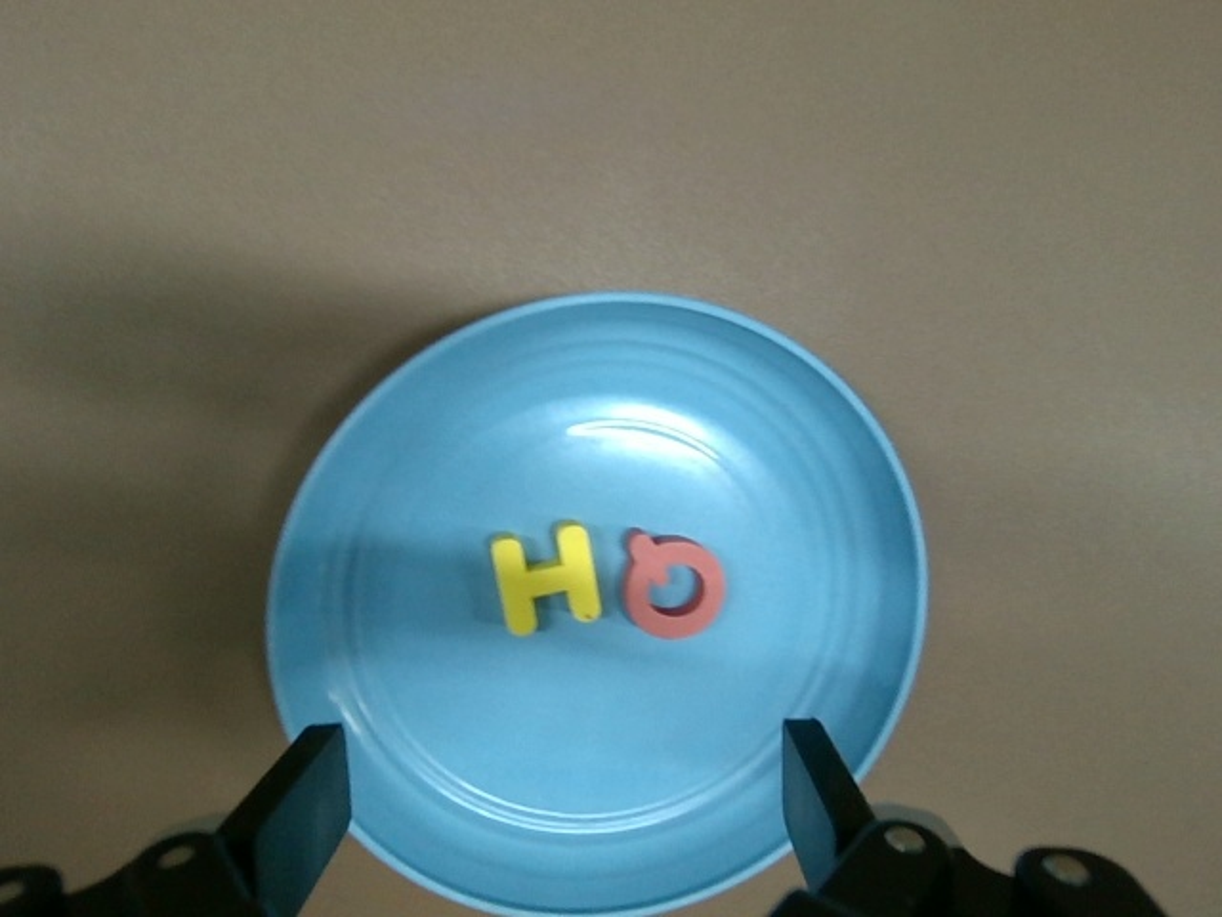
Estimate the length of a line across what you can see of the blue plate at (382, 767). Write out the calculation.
True span ≈ 19.6 cm
Edges: (268, 605), (927, 605)
Span in the image = 927 - 268 = 659 px
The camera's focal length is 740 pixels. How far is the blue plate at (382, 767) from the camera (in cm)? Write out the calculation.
Distance = focal length × true span / span in the image = 740 × 19.6 / 659 = 22.0 cm
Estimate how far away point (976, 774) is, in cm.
28.1
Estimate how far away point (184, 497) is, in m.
0.214
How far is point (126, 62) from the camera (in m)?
0.193
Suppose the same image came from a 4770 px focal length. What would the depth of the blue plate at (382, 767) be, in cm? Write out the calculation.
Distance = focal length × true span / span in the image = 4770 × 19.6 / 659 = 141.9 cm
